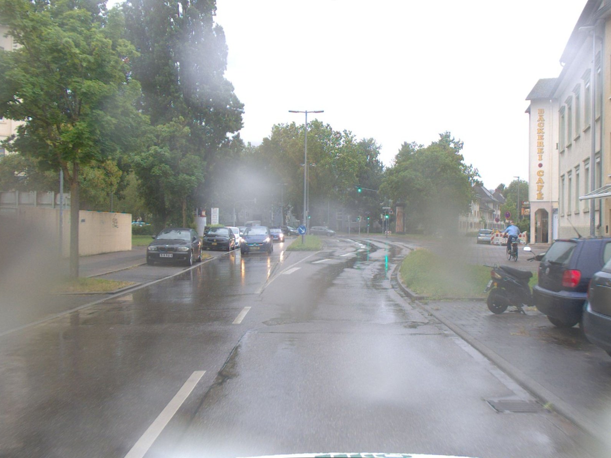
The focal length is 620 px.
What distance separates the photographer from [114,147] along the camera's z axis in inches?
662

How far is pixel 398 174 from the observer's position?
2920 inches

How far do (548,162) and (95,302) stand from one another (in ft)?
156

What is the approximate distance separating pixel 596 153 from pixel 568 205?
10019mm

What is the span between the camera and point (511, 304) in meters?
11.0

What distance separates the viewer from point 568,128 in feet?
105

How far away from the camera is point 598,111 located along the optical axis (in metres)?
24.0

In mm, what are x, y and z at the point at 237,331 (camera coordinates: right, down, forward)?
(-999, 1430, 9127)

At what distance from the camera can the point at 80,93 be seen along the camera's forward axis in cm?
1428

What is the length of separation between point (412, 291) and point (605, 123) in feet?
41.5

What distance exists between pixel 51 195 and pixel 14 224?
8.83 m

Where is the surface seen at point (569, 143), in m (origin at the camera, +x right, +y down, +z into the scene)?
(13.49, -4.15, 30.95)

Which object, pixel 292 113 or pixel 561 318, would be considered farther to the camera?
pixel 292 113

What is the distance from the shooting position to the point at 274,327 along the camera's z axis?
9425mm

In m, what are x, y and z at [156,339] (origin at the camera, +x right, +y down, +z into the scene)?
(-2.07, 1.46, 8.68)

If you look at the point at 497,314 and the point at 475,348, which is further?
the point at 497,314

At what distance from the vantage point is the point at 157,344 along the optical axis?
8.33m

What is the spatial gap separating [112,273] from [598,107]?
19.2m

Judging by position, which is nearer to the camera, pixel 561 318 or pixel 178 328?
pixel 561 318

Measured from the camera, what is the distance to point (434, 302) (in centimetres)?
1248

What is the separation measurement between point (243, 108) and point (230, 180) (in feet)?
22.5

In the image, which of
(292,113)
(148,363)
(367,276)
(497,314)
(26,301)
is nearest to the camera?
(148,363)

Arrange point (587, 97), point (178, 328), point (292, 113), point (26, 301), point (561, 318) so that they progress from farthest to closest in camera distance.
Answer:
point (292, 113) → point (587, 97) → point (26, 301) → point (178, 328) → point (561, 318)
